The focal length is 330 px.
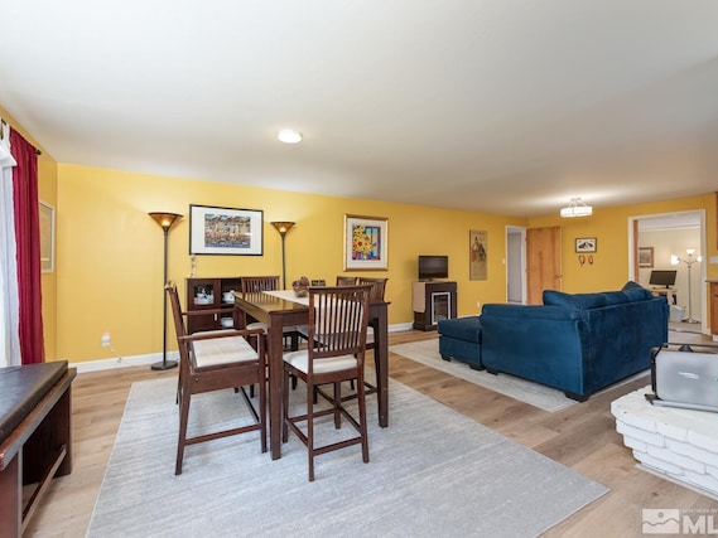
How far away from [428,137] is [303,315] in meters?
1.99

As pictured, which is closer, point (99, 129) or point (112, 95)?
point (112, 95)

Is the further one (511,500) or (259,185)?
(259,185)

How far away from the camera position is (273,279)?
13.0 feet

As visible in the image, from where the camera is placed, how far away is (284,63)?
185cm

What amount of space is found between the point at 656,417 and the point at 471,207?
4986 mm

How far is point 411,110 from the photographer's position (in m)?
2.45

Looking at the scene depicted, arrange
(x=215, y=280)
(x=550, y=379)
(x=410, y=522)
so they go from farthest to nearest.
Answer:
(x=215, y=280), (x=550, y=379), (x=410, y=522)

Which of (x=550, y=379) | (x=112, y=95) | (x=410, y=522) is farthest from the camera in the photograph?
(x=550, y=379)

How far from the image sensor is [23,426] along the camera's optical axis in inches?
48.4

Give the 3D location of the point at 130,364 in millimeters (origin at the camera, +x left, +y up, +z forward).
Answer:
(2675, -1121, 3722)

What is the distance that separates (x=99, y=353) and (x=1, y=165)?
2.34 meters

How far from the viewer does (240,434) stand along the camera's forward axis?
6.67 ft

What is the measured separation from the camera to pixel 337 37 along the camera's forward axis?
64.9 inches

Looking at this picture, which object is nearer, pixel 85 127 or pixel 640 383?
pixel 85 127

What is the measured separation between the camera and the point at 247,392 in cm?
292

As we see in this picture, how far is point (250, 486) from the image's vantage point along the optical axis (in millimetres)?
1713

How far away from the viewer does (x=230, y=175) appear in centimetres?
396

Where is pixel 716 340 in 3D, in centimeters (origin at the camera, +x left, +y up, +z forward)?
(-527, -107, 517)

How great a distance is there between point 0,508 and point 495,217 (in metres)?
7.88

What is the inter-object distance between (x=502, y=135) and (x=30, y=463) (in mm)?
3939

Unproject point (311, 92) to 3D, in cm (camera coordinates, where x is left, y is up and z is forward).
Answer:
(32, 117, 217)

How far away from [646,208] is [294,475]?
730 cm
